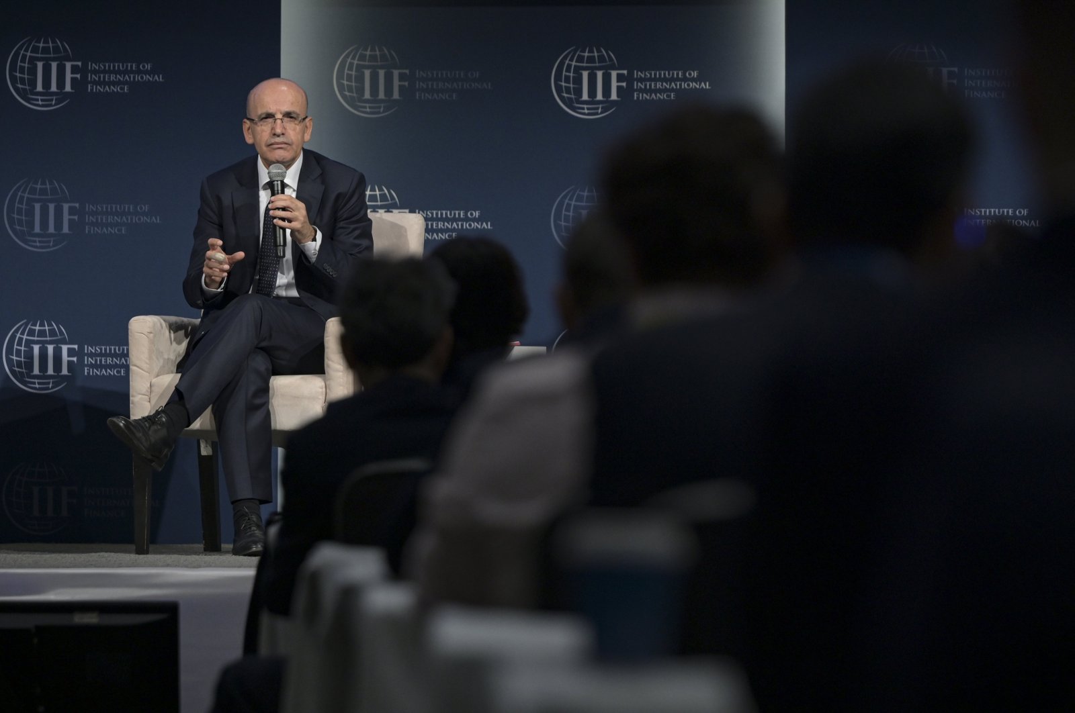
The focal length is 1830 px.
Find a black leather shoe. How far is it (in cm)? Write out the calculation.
Pixel: (146, 436)
Edge pixels: (112, 417), (171, 451)
Span in the image = √((171 - 112)² + (451 - 417)²) = 68 px
True span ≈ 18.5 cm
Depth = focal length × true span / span in the image = 1830 × 18.5 / 68 = 497.9 cm
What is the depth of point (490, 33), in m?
6.489
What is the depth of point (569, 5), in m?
6.482
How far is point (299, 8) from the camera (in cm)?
648.5
